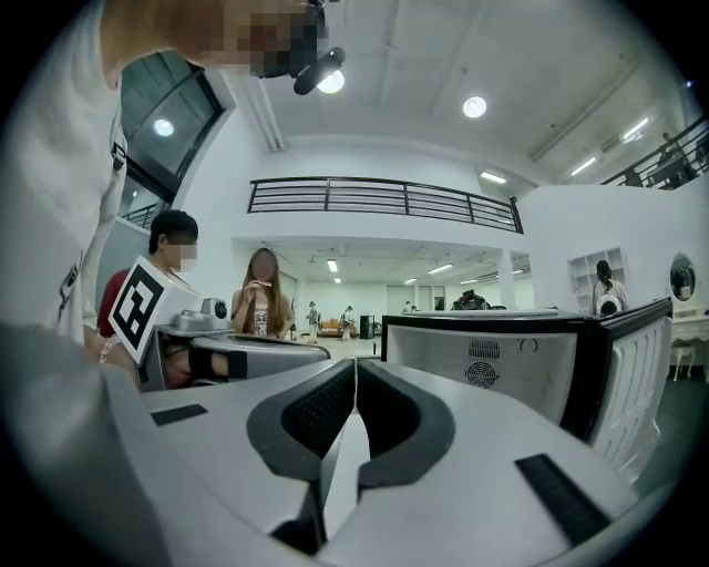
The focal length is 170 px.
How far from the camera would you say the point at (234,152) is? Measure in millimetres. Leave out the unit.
2084
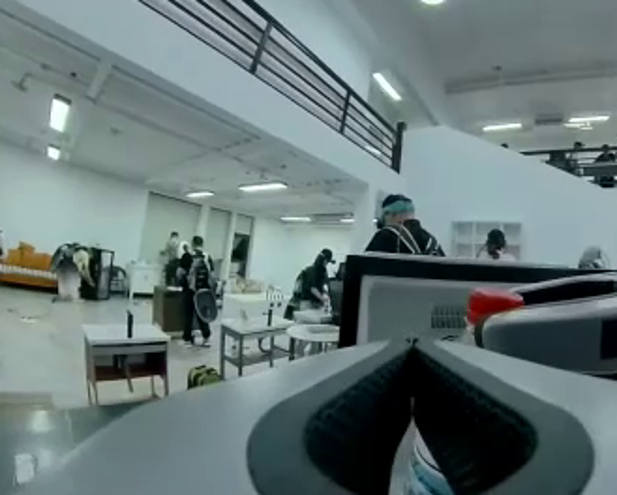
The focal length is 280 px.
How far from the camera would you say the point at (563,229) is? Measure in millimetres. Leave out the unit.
2672
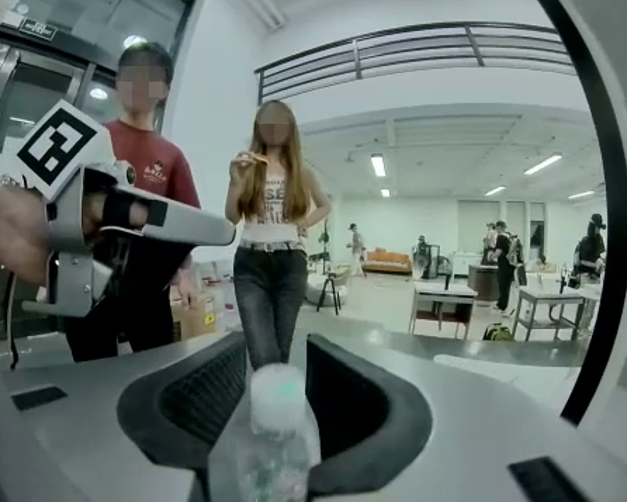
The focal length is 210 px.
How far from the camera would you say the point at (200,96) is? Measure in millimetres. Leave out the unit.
1856
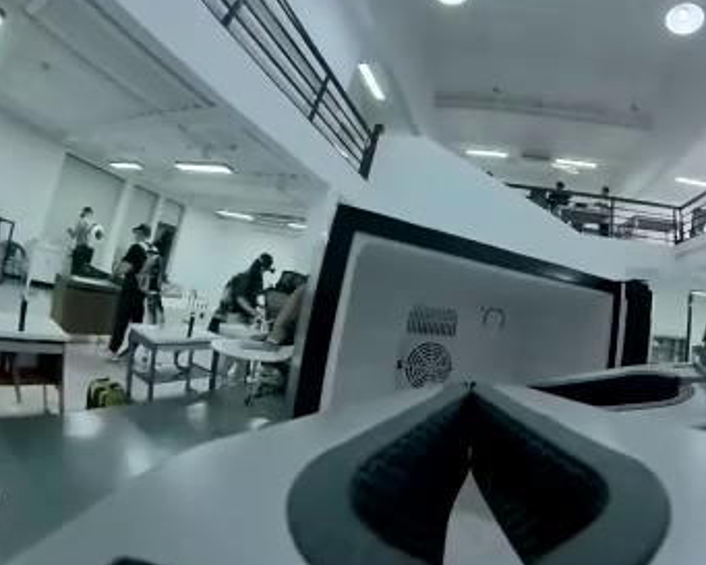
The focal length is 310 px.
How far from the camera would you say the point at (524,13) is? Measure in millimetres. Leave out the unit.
2766
